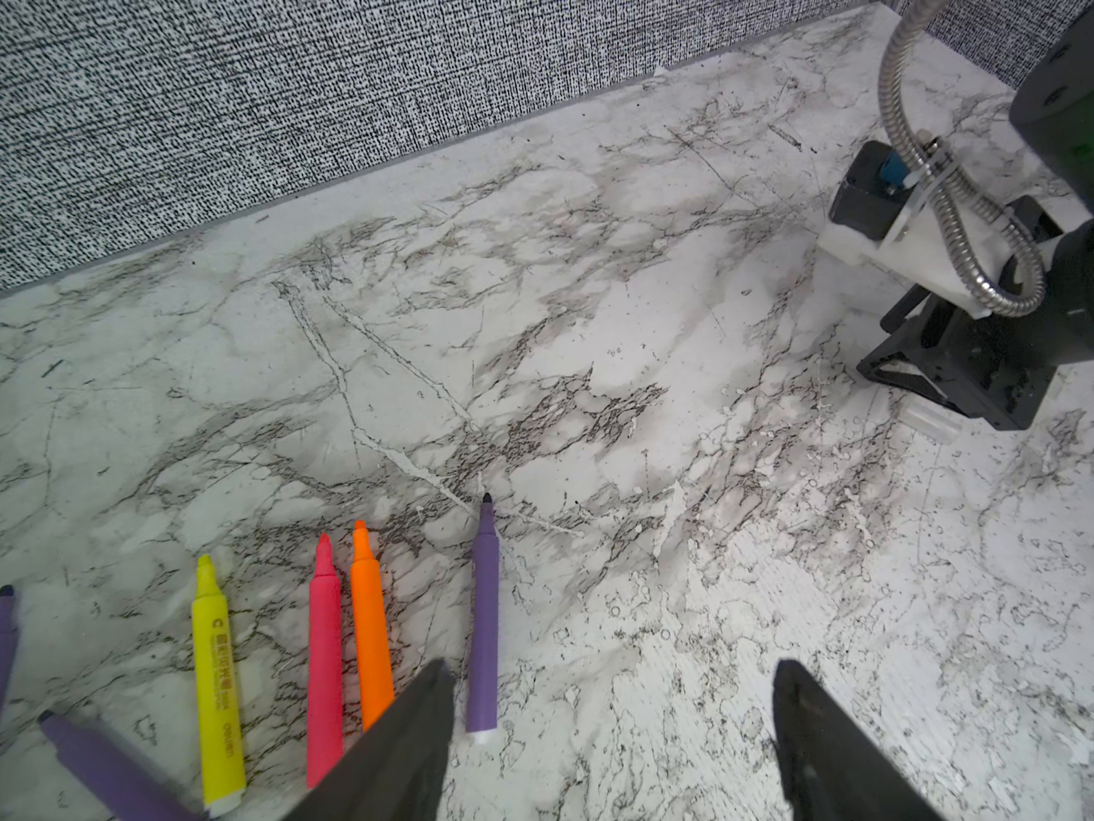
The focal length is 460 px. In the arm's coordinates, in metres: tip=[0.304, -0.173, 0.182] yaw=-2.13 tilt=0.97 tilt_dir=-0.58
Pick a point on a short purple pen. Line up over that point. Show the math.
Short purple pen: pixel (128, 782)
Going straight down, the gripper lands at: (598, 687)
Gap right in the picture ≈ -0.224 m
Gap up in the picture ≈ -0.038 m
Picture right, in the arm's axes = (cos(yaw), sin(yaw)) = (cos(-2.13), sin(-2.13)) = (-0.531, -0.848)
Picture up, in the arm's axes = (-sin(yaw), cos(yaw)) = (0.848, -0.531)
Move = gap right × picture right + gap up × picture up = -0.224 × (-0.531, -0.848) + (-0.038) × (0.848, -0.531) = (0.087, 0.210) m
Target = tip + move = (0.304, -0.173) + (0.087, 0.210) = (0.391, 0.037) m
Distance to move = √(0.087² + 0.210²) = 0.227 m
Lined up before moving (within 0.02 m)? 0.227 ≥ 0.02, so no
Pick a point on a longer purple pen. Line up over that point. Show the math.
Longer purple pen: pixel (480, 711)
Going straight down, the gripper lands at: (598, 687)
Gap right in the picture ≈ -0.060 m
Gap up in the picture ≈ -0.010 m
Picture right, in the arm's axes = (cos(yaw), sin(yaw)) = (cos(-2.13), sin(-2.13)) = (-0.531, -0.848)
Picture up, in the arm's axes = (-sin(yaw), cos(yaw)) = (0.848, -0.531)
Move = gap right × picture right + gap up × picture up = -0.060 × (-0.531, -0.848) + (-0.010) × (0.848, -0.531) = (0.023, 0.056) m
Target = tip + move = (0.304, -0.173) + (0.023, 0.056) = (0.327, -0.117) m
Distance to move = √(0.023² + 0.056²) = 0.061 m
Lined up before moving (within 0.02 m)? 0.061 ≥ 0.02, so no
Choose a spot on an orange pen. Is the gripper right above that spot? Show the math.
Orange pen: pixel (366, 574)
Going straight down, the gripper lands at: (598, 687)
Gap right in the picture ≈ -0.130 m
Gap up in the picture ≈ 0.052 m
Picture right, in the arm's axes = (cos(yaw), sin(yaw)) = (cos(-2.13), sin(-2.13)) = (-0.531, -0.848)
Picture up, in the arm's axes = (-sin(yaw), cos(yaw)) = (0.848, -0.531)
Move = gap right × picture right + gap up × picture up = -0.130 × (-0.531, -0.848) + 0.052 × (0.848, -0.531) = (0.113, 0.083) m
Target = tip + move = (0.304, -0.173) + (0.113, 0.083) = (0.417, -0.090) m
Distance to move = √(0.113² + 0.083²) = 0.140 m
Lined up (within 0.02 m)? 0.140 ≥ 0.02, so no
